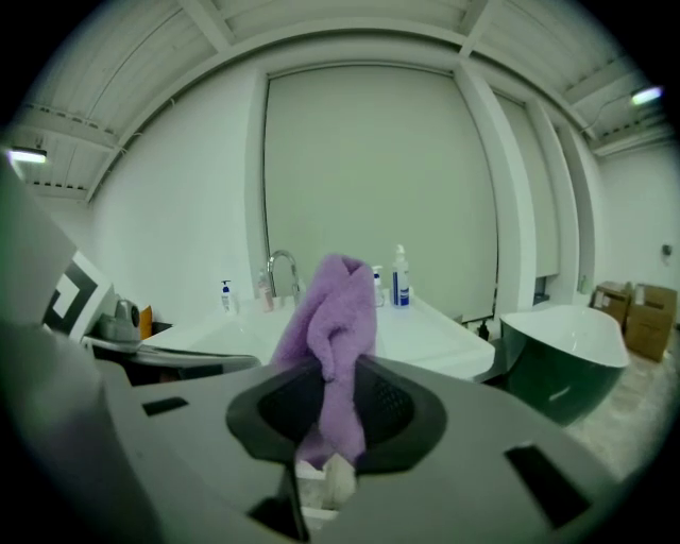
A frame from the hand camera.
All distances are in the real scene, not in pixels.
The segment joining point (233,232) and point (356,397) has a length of 88.7 cm.
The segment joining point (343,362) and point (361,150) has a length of 106.7 cm.
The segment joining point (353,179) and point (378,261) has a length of 49.8 cm.
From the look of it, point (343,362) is 9.5 cm from the camera.
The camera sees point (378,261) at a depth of 89.9 cm.
